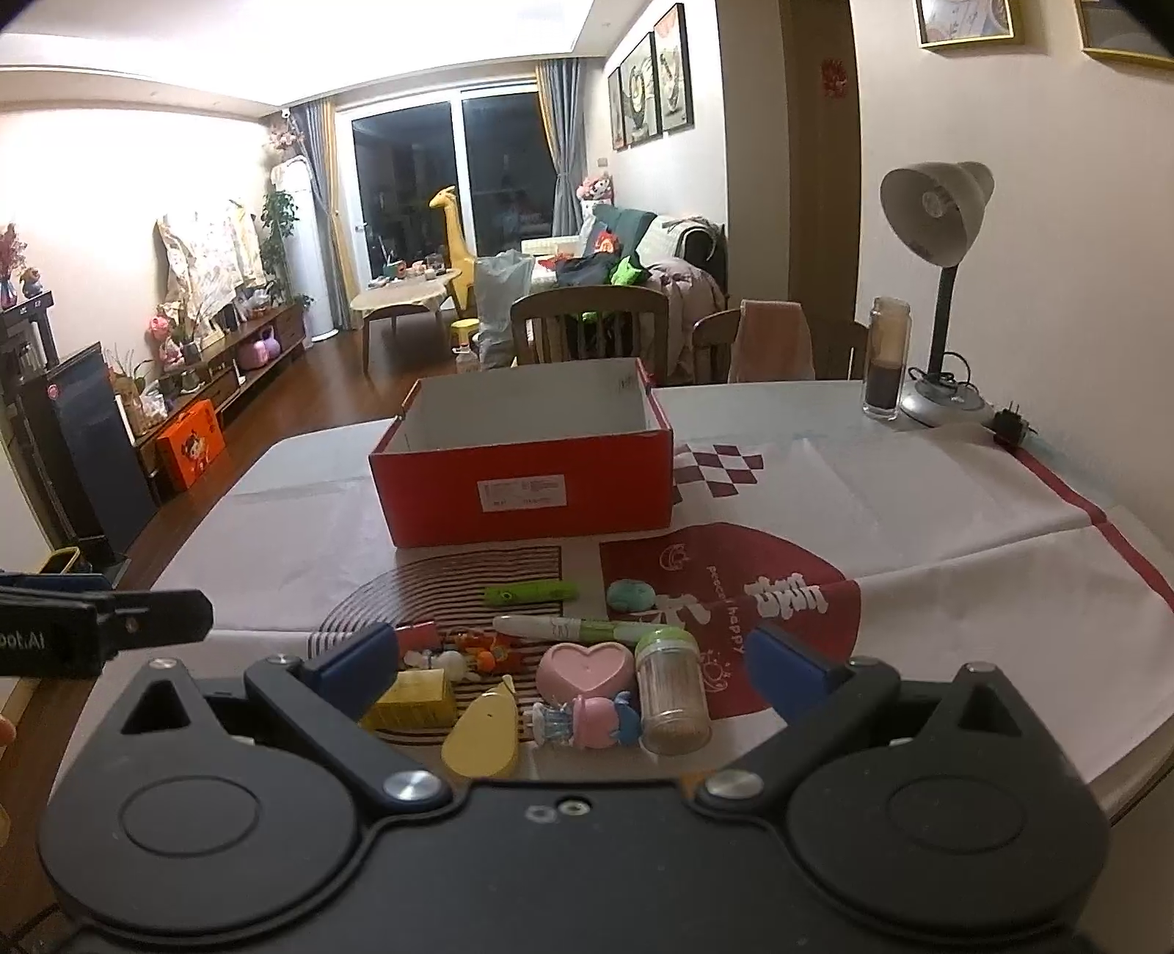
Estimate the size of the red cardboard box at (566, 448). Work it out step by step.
Actual size ~ 27.4 cm
Edge pixels: (370, 462), (672, 441)
Size in pixels = sqrt((672 - 370)**2 + (462 - 441)**2) = 303 px
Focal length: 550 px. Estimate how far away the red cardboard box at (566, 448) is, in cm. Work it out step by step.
Depth = focal length * actual size / size in pixels = 550 * 27.4 / 303 = 49.7 cm
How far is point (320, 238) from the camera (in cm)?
412.9
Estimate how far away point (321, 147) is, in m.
3.716
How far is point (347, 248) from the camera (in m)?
4.305
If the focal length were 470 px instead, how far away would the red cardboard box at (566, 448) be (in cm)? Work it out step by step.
Depth = focal length * actual size / size in pixels = 470 * 27.4 / 303 = 42.5 cm
